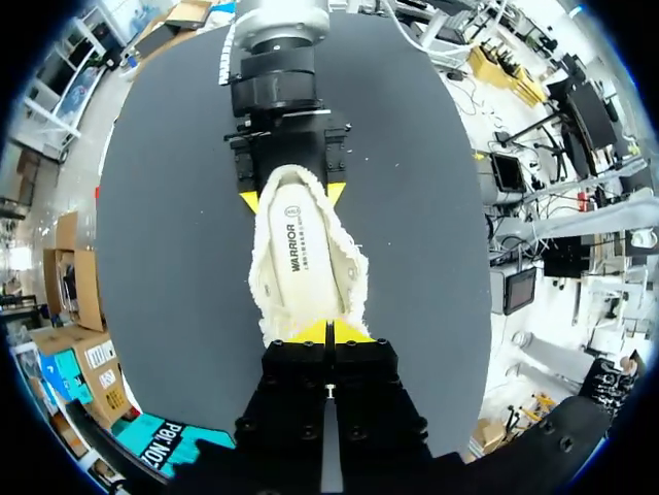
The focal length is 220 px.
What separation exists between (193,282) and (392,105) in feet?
1.248

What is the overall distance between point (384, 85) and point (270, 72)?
0.814 feet

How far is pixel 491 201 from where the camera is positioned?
2.741ft

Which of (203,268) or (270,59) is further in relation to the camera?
(203,268)

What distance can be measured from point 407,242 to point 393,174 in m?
0.091

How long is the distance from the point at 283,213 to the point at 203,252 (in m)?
0.120

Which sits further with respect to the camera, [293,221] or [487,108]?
[487,108]

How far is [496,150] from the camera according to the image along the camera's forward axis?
3.831 feet

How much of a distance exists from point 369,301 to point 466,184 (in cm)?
23.1

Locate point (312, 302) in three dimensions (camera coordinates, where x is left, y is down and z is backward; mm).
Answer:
(21, 67, -233)

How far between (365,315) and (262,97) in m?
0.250

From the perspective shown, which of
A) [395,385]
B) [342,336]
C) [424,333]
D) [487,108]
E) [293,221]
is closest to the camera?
[395,385]

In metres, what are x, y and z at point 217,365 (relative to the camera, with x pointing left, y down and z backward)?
(0.157, 0.170, -0.235)

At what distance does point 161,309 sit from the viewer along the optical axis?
0.762ft

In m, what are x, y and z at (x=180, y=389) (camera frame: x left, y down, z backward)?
(0.243, 0.237, -0.225)

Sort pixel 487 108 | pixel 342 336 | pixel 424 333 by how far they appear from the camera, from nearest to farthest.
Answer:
pixel 342 336 < pixel 424 333 < pixel 487 108

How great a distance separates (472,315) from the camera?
10.68 inches

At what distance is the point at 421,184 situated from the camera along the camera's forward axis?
0.897ft

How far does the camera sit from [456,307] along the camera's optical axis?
269 millimetres

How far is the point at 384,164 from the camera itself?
0.885 ft

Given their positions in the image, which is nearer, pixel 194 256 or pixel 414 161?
pixel 194 256

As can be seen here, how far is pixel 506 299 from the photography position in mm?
742

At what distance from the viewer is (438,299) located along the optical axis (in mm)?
267
